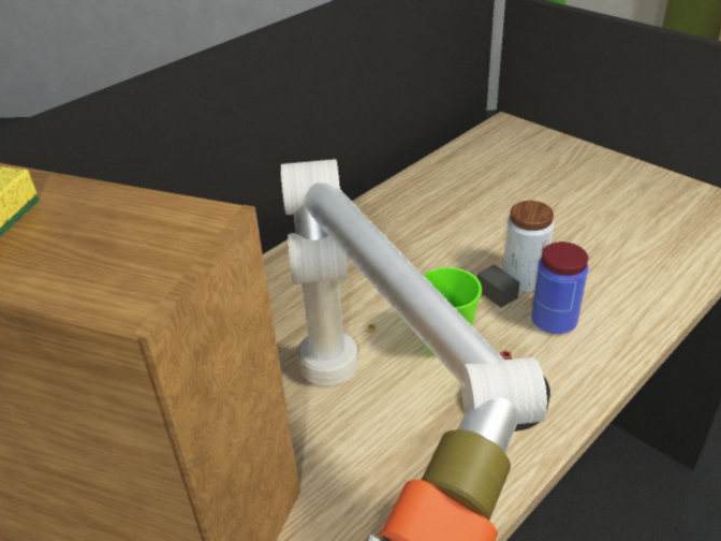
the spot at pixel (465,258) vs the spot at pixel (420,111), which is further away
spot at pixel (420,111)
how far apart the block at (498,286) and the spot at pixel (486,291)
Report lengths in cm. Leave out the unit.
2.9
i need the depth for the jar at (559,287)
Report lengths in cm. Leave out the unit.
101.9
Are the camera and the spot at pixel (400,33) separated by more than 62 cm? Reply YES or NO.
YES.
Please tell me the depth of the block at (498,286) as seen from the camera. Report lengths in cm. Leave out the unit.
112.0
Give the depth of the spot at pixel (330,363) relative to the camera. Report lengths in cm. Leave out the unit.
100.5
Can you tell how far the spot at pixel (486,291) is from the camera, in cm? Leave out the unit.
114.5
